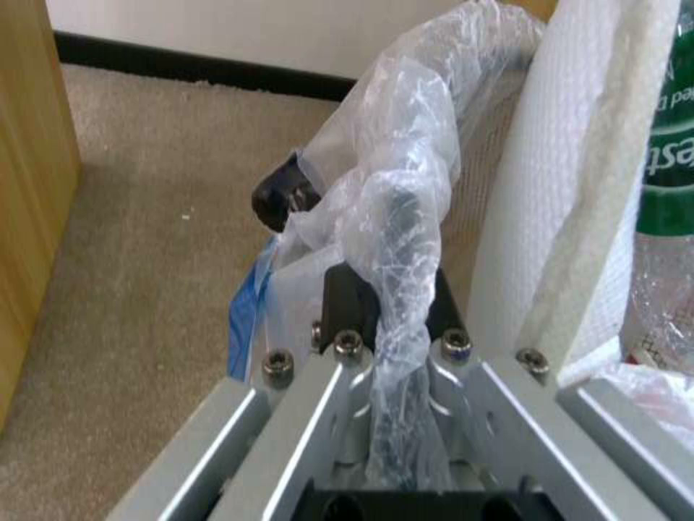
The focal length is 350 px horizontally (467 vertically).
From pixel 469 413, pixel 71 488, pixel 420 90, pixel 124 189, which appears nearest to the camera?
pixel 469 413

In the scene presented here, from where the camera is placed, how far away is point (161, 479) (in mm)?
66

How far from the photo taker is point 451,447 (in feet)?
0.321

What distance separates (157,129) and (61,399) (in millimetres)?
425

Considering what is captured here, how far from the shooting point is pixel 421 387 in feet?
0.325

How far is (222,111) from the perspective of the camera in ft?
2.504

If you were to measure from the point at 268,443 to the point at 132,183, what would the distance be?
62.5 centimetres

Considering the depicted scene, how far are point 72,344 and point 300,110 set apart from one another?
59.5cm

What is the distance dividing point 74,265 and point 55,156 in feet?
0.373

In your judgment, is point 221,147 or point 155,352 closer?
point 155,352

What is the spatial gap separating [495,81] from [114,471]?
16.80 inches

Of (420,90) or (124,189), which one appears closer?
(420,90)

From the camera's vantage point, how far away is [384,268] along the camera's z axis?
113 millimetres

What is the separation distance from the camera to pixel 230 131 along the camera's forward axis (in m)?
0.726

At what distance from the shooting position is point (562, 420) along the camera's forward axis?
0.236 ft

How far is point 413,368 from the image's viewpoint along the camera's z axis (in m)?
0.099

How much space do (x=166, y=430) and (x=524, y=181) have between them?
411 mm

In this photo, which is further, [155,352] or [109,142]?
[109,142]

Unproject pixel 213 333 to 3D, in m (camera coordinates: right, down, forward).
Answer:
(-0.178, 0.072, 0.470)

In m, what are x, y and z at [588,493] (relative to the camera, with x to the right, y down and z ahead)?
(0.042, 0.030, 0.060)

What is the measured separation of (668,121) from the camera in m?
0.135

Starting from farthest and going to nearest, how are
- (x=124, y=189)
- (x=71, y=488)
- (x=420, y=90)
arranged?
(x=124, y=189), (x=71, y=488), (x=420, y=90)

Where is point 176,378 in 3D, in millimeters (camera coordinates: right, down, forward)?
(-206, 106, 425)
